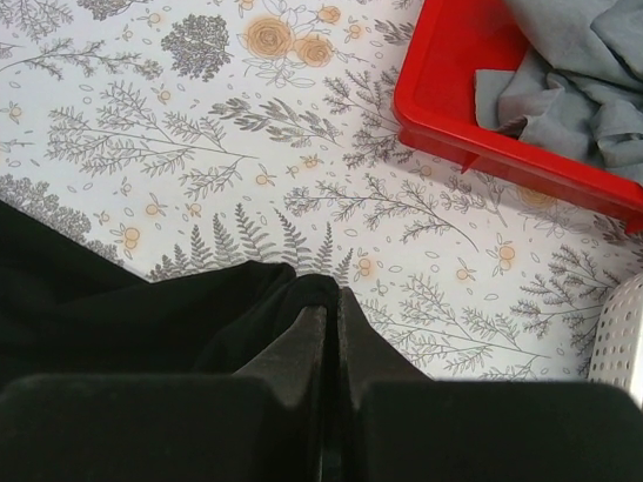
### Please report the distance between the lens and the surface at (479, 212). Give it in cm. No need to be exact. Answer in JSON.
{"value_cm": 37}

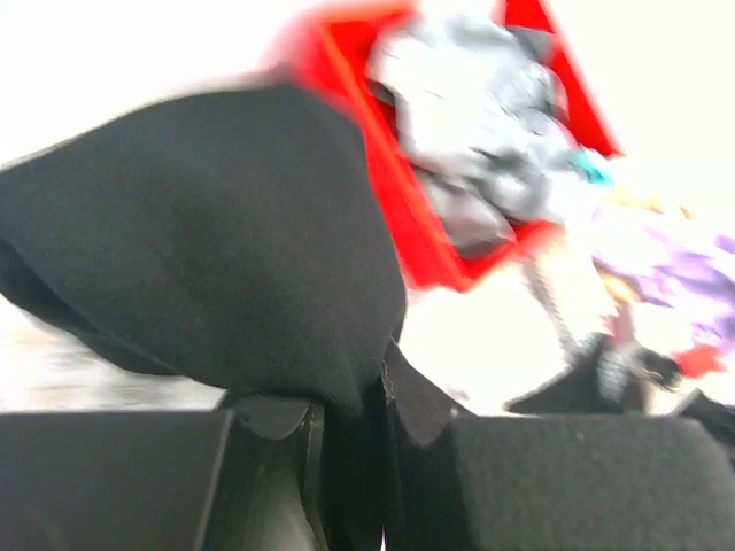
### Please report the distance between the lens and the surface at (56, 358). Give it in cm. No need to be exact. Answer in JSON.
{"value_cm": 30}

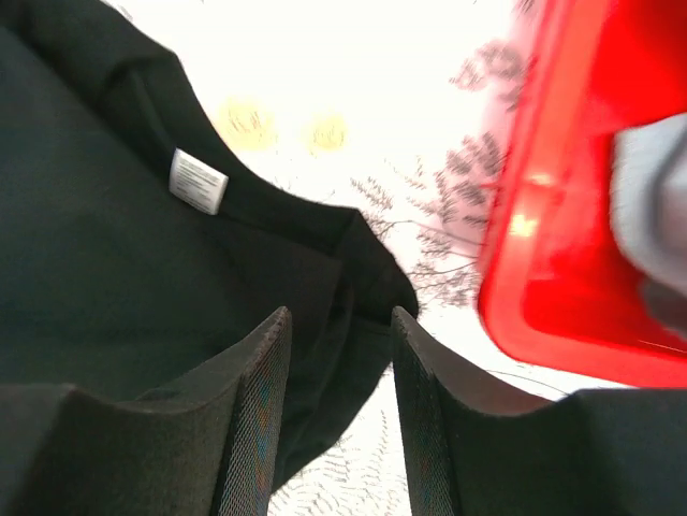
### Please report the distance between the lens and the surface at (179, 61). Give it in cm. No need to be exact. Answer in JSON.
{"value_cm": 21}

